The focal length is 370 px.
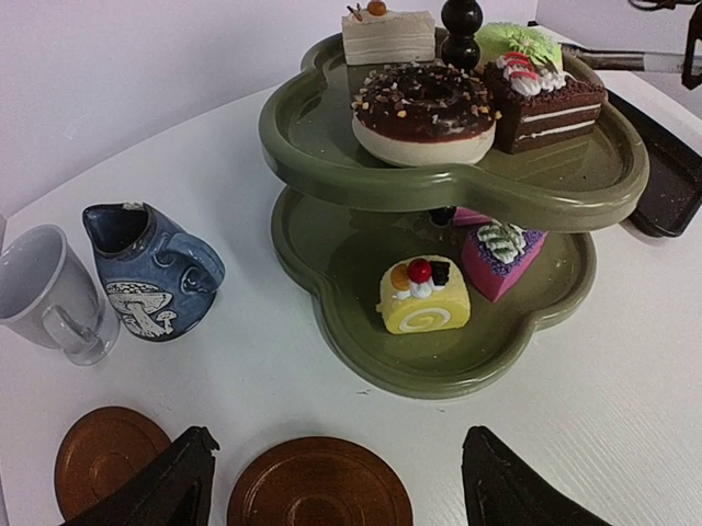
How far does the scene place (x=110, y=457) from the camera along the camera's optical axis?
203mm

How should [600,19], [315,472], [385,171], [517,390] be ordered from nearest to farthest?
[385,171]
[315,472]
[517,390]
[600,19]

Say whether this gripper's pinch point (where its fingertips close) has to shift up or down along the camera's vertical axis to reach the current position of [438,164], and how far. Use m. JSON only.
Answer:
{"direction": "up", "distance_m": 0.091}

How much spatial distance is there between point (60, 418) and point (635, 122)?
76.6 cm

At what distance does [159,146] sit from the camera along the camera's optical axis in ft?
1.428

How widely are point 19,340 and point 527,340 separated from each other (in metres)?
0.454

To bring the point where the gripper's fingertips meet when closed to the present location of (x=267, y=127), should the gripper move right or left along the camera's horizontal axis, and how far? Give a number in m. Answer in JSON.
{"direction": "left", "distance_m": 0.037}

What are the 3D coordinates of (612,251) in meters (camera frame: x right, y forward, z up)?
(0.256, 0.288, 0.005)

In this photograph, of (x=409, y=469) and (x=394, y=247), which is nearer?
(x=409, y=469)

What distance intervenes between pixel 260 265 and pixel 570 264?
10.39 inches

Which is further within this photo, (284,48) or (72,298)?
(284,48)

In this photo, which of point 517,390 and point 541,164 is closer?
point 541,164

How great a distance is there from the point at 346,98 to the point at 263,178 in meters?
0.178

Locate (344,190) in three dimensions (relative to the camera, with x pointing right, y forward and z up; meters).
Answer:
(0.002, 0.151, 0.027)

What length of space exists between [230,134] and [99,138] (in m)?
0.199

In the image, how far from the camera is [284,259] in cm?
29.7

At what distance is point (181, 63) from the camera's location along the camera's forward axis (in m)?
0.427

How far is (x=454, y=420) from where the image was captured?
0.219 m

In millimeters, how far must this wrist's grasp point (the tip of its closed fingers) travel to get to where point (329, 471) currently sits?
130

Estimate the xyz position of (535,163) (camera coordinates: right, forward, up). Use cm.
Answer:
(9.5, 16.1, 4.5)

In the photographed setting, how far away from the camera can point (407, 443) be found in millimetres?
213

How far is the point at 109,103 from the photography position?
0.405 m

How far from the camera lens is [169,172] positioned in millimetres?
399

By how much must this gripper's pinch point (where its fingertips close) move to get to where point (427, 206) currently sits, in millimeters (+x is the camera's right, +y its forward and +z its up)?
(36, 57, 74)

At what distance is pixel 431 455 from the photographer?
0.678ft

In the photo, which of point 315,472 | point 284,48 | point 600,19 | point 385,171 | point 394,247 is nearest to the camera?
point 385,171

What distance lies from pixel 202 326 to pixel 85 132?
0.354 m
